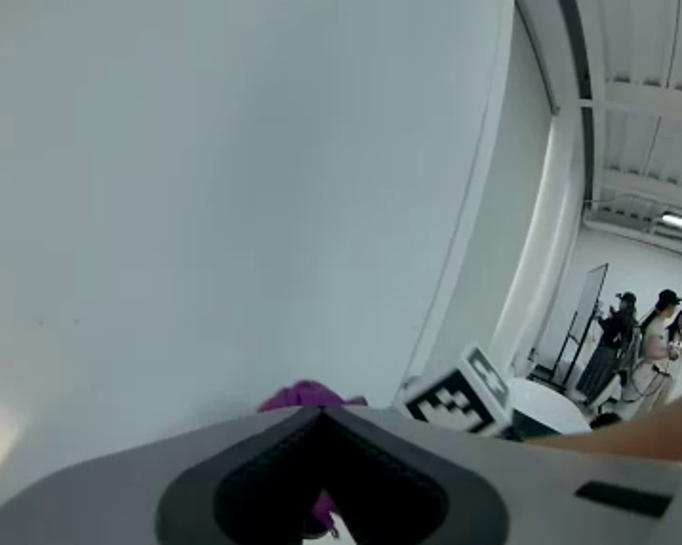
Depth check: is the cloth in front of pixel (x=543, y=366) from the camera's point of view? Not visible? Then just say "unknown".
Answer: Yes.
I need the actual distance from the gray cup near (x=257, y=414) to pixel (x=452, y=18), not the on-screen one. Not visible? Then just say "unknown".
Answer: unknown
